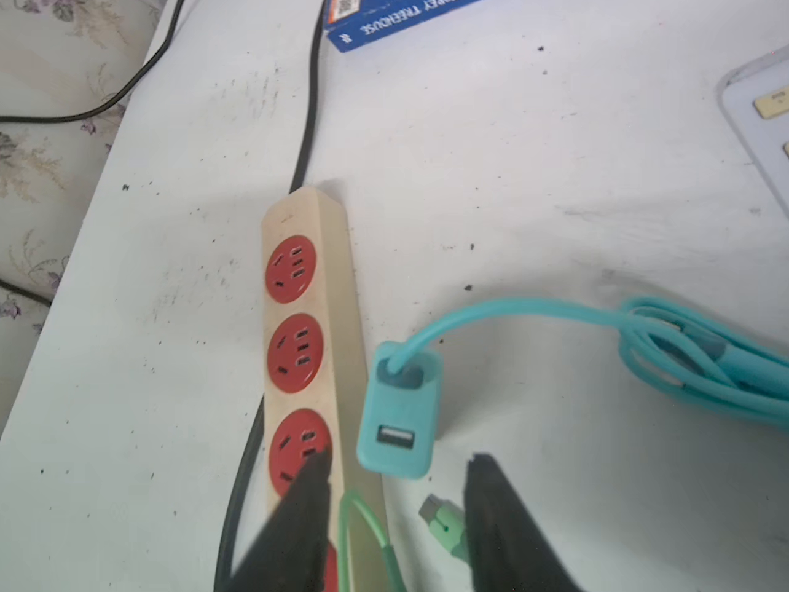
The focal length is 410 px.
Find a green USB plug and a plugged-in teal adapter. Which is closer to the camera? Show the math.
Green USB plug: pixel (440, 511), depth ≈ 17.4 cm
Plugged-in teal adapter: pixel (399, 422), depth ≈ 14.3 cm
Depths: 14.3 < 17.4
Closer: plugged-in teal adapter
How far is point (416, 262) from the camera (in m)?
0.227
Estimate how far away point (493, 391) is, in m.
0.184
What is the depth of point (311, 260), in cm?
22.8
